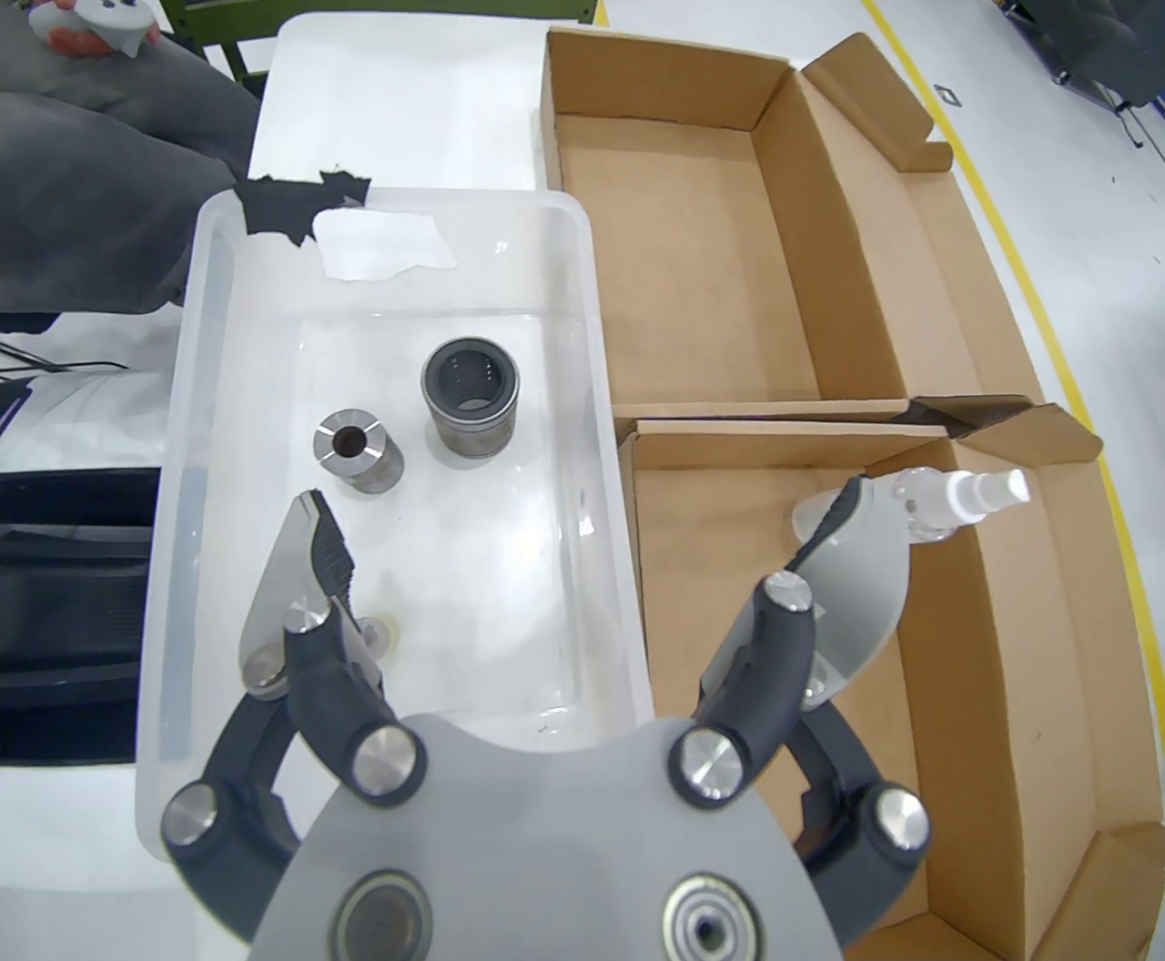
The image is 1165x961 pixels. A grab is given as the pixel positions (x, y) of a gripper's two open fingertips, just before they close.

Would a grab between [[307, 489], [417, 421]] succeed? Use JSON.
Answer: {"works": false, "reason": "blocked"}

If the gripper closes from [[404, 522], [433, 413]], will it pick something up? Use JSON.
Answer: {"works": false, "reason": "slips"}

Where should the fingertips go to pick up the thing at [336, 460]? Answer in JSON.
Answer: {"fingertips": [[325, 492], [402, 423]]}

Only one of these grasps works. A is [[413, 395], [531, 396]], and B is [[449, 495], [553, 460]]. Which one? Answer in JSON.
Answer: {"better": "A", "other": "misses"}

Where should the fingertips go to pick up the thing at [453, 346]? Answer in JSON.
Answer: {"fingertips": [[410, 410], [535, 394]]}

